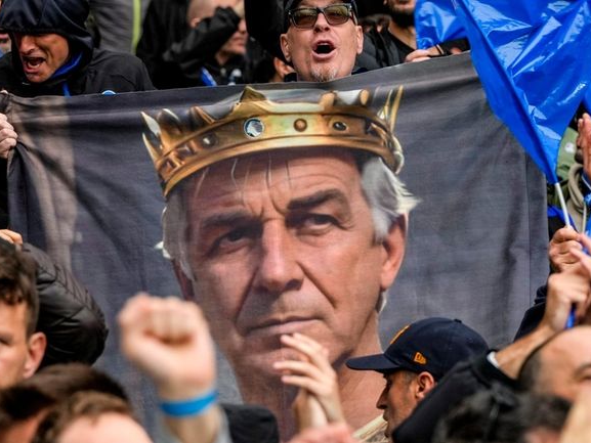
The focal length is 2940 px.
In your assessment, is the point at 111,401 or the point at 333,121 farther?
the point at 333,121

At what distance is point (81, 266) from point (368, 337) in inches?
48.1

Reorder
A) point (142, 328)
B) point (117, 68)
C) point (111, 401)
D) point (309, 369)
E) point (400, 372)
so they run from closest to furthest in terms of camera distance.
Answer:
point (142, 328)
point (111, 401)
point (309, 369)
point (400, 372)
point (117, 68)

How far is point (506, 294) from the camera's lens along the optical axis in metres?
12.3

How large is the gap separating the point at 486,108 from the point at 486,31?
0.79m

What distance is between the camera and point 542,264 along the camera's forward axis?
40.7 feet

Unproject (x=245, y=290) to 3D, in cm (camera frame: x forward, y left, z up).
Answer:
(1202, 21, -28)

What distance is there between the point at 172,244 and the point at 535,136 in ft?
5.88

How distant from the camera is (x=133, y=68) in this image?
532 inches

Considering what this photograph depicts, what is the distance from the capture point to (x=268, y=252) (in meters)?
12.0

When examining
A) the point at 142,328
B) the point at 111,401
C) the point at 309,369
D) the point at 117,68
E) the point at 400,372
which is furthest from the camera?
the point at 117,68

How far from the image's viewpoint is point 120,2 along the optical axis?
17.0m

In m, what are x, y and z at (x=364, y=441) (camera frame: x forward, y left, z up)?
(11.56, -0.27, -0.87)

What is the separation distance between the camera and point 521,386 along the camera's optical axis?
323 inches

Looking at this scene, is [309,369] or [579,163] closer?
[309,369]

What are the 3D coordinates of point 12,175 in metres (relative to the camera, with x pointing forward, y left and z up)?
(12.30, 1.18, 0.19)

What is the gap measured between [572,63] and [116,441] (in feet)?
16.7

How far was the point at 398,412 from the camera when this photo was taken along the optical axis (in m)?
10.7

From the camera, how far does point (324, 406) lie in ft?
28.7

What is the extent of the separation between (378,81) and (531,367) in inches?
176

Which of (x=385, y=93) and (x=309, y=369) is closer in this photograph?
(x=309, y=369)

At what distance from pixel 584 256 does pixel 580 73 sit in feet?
9.14

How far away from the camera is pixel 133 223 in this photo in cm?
1225
